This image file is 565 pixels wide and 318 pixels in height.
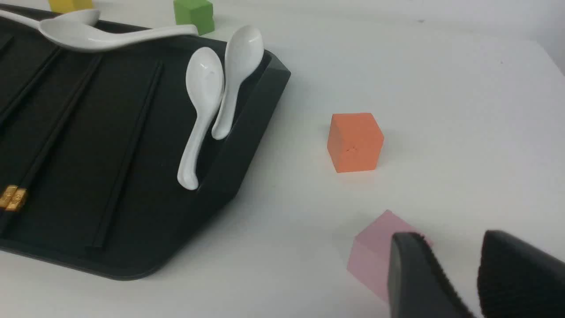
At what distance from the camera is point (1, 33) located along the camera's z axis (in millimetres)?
448

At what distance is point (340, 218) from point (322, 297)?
0.07 m

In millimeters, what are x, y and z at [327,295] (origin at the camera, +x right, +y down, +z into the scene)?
(23, 82, 254)

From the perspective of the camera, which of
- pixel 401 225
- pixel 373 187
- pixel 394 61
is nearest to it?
pixel 401 225

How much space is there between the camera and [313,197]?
318 millimetres

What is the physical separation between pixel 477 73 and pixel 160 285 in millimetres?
409

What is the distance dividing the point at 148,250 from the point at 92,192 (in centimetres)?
7.1

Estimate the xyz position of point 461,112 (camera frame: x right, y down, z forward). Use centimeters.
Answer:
(17.3, -5.5, 40.7)

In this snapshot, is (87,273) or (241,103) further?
(241,103)

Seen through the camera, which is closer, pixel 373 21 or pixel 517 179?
pixel 517 179

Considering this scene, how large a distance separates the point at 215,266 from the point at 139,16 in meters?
0.45

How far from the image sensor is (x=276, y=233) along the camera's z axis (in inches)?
11.47

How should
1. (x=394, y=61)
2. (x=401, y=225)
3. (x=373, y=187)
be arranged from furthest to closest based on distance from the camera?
(x=394, y=61)
(x=373, y=187)
(x=401, y=225)

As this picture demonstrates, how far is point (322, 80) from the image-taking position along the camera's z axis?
454mm

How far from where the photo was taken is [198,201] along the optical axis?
274 millimetres

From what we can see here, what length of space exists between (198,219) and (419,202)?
0.555 ft

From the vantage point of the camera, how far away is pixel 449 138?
37.6 cm

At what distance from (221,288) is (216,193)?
2.52 inches

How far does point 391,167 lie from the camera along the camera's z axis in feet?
1.13

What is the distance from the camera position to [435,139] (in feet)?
1.23

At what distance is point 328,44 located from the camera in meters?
0.52

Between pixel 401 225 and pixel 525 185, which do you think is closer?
pixel 401 225

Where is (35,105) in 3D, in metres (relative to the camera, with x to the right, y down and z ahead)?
(-0.238, -0.057, 0.375)
